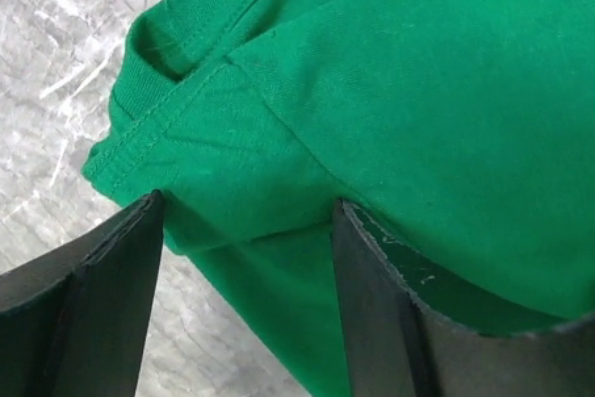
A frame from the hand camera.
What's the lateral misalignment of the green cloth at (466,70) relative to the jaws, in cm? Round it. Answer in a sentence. Measured sideways from the fingers, the position of the green cloth at (466,70) is 6 cm right.
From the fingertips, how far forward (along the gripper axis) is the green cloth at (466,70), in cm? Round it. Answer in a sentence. The approach-axis offset between the TCP and the green cloth at (466,70) is 2 cm.
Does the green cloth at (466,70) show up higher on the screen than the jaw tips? Yes.
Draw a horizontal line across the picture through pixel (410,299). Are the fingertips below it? No.
